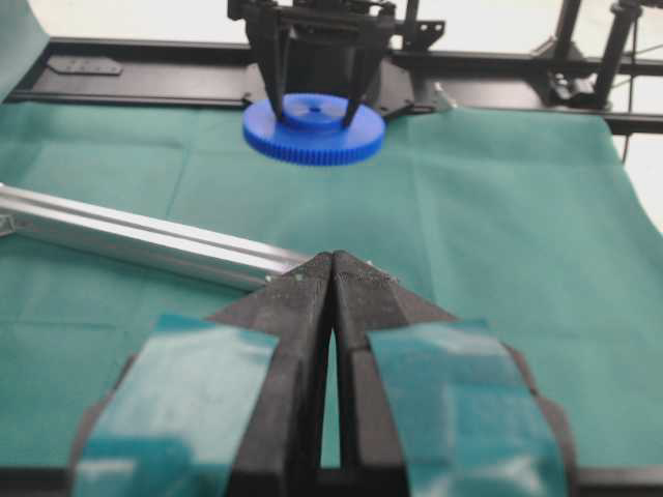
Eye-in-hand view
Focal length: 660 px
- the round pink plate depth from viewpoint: round pink plate not found
